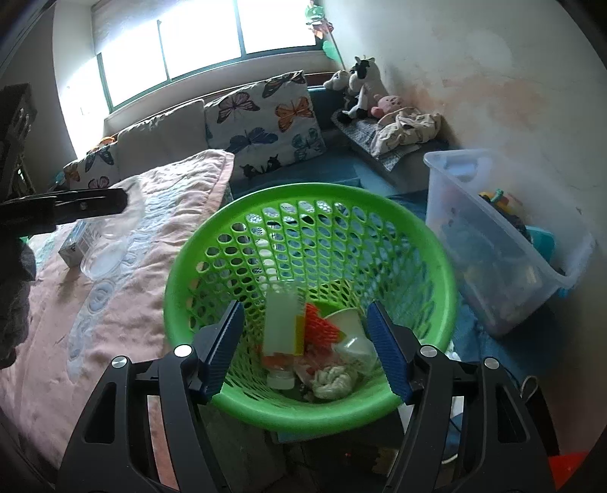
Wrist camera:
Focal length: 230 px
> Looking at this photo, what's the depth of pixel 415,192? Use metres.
0.799 m.
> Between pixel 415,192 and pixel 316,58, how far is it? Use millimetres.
1535 mm.
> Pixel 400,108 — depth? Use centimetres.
83.6 cm.
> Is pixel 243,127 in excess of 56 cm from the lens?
Yes.
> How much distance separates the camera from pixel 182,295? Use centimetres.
19.8 cm.
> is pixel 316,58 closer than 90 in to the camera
Yes.
